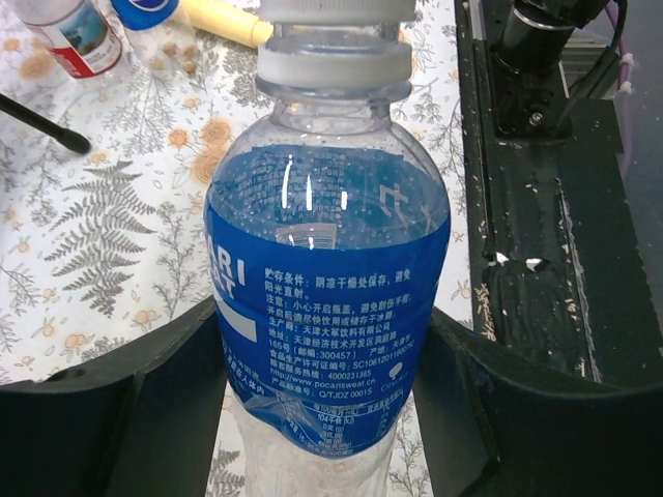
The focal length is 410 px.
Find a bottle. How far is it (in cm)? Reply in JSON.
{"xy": [327, 220], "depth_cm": 8.0}
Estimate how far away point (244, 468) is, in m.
0.29
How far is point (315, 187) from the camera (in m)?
0.08
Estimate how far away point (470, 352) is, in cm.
9.0
